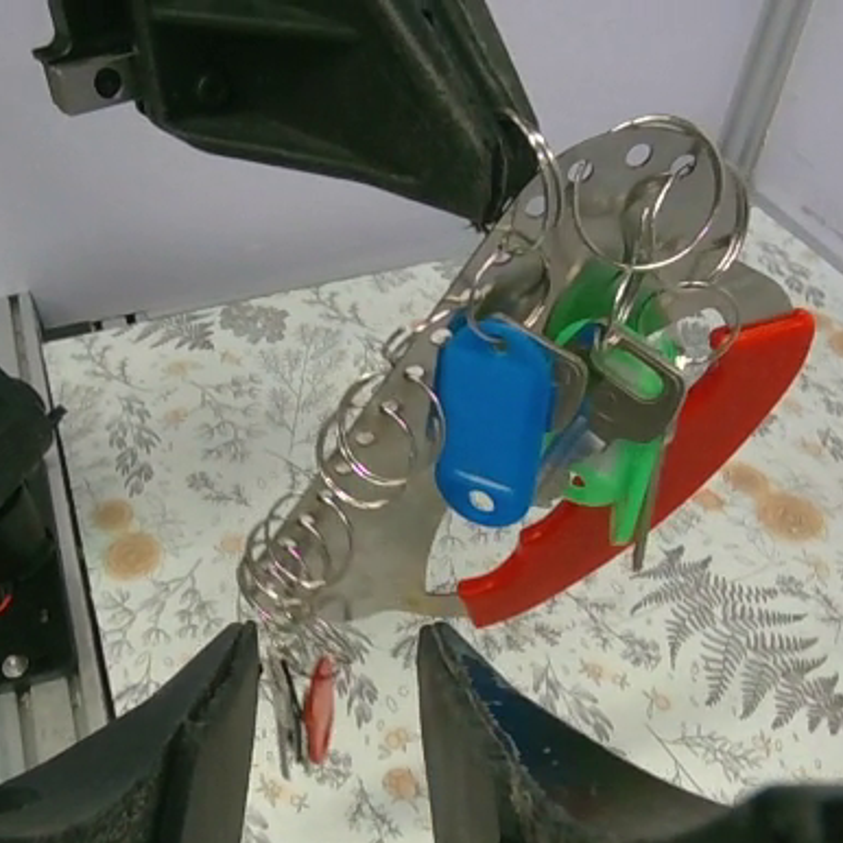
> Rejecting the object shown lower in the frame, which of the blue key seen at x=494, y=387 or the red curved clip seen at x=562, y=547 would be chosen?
The blue key.
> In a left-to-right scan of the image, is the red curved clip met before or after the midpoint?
After.
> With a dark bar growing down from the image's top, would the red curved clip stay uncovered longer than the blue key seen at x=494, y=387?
Yes.
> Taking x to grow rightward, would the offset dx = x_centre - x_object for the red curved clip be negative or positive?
Negative.
